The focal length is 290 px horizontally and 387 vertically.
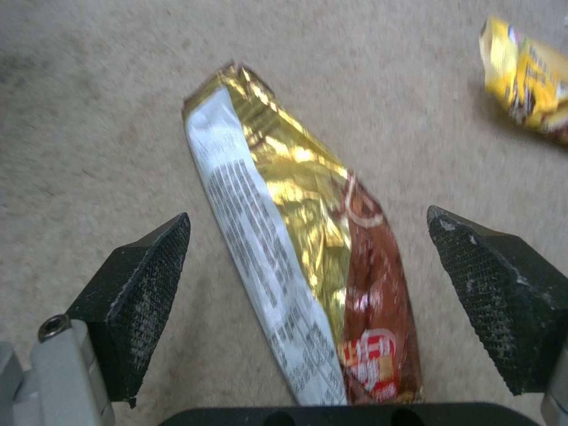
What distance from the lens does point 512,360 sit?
8.1 centimetres

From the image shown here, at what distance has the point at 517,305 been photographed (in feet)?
0.258

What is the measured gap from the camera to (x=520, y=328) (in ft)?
0.256

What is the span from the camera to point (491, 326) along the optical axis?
89 millimetres

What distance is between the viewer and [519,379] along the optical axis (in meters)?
0.078

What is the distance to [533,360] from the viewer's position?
0.243 feet
